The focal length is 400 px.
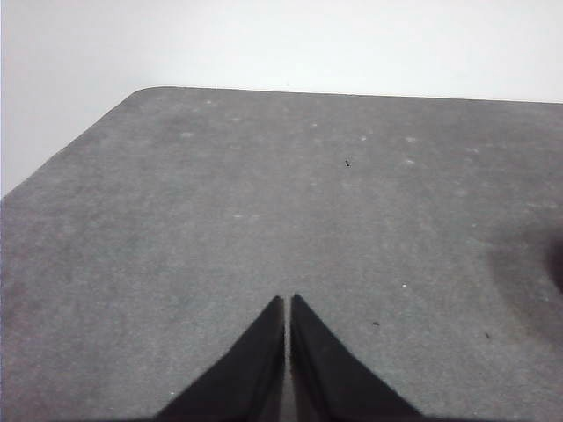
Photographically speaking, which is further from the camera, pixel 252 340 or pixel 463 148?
pixel 463 148

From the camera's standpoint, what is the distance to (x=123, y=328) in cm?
25.7

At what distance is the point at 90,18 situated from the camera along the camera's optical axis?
0.629 meters

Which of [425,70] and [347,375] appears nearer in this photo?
[347,375]

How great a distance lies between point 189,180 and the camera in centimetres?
42.2

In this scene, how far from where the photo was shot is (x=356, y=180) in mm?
436

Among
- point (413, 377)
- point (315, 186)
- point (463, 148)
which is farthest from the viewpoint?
point (463, 148)

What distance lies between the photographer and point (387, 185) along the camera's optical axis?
16.90 inches

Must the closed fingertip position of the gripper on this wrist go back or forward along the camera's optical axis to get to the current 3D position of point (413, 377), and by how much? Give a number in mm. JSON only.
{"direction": "forward", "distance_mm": 112}

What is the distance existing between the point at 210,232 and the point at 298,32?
1.407 ft

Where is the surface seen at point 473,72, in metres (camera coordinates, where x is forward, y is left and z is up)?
(0.669, -0.309, 0.232)

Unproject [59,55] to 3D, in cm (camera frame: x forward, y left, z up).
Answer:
(65.7, 37.5, 25.6)

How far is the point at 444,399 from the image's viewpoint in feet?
0.736

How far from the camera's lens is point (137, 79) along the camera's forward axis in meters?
0.677

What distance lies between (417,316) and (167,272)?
0.184 metres

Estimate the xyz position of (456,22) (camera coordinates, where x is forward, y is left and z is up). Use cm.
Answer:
(62.8, -26.3, 29.6)

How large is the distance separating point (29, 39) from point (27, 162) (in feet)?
0.747

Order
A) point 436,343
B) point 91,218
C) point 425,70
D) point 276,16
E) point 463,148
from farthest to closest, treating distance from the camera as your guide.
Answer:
1. point 425,70
2. point 276,16
3. point 463,148
4. point 91,218
5. point 436,343

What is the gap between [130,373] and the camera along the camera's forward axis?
0.757ft

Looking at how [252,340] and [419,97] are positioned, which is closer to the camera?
[252,340]

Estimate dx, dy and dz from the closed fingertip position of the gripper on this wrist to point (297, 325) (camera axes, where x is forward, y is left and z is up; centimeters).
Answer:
(-2.3, -0.1, 0.1)

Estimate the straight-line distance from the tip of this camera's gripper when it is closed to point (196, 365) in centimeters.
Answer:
14.1

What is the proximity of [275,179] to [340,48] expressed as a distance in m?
0.333

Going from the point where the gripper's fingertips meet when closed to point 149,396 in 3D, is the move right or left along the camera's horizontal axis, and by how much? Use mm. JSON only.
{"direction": "left", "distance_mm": 76}

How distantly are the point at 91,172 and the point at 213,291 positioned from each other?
23.1 cm

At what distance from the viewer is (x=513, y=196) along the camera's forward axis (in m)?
0.419
